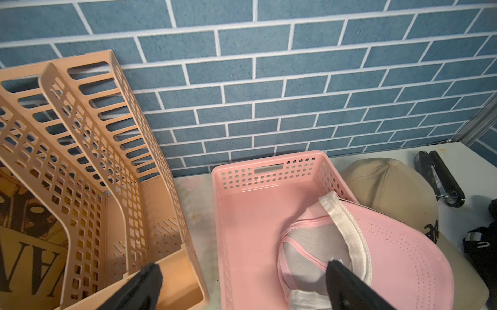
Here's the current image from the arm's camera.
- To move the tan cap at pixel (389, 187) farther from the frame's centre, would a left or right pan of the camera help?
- left
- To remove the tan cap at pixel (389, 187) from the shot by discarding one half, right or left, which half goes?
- right
